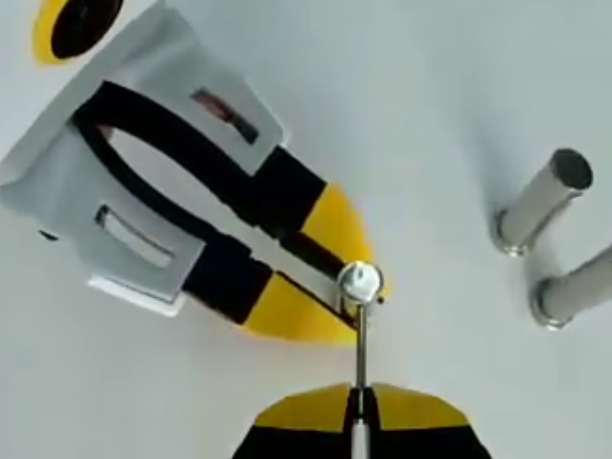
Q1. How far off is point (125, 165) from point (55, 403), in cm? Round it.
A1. 14

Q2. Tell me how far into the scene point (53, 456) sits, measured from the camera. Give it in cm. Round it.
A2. 15

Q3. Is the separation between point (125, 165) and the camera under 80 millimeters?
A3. no

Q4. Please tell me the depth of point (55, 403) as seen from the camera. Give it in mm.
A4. 160

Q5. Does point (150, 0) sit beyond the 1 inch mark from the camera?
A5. yes

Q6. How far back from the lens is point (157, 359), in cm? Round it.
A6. 17

